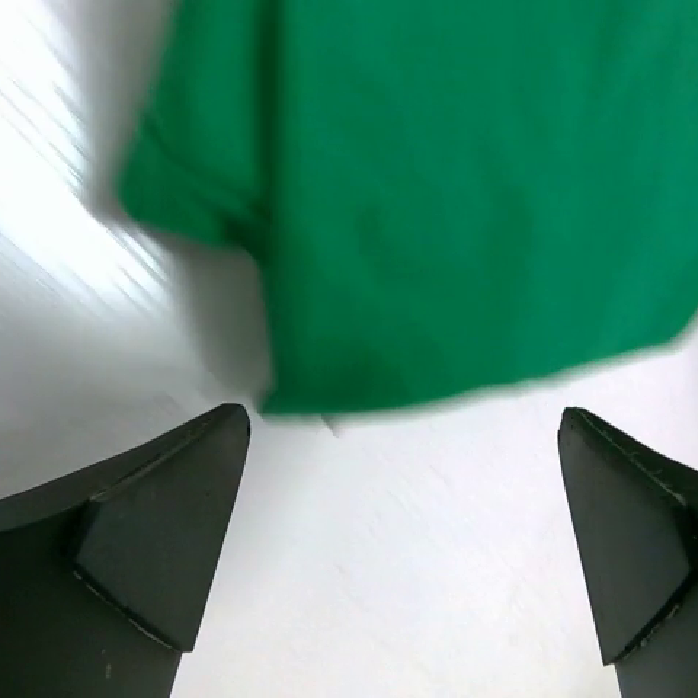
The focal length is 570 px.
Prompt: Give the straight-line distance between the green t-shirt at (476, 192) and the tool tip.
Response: 9.1 centimetres

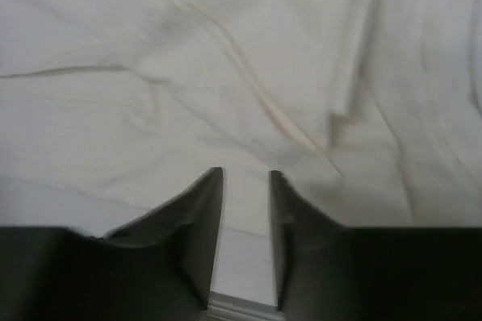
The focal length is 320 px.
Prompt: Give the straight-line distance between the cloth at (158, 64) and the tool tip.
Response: 16.6 centimetres

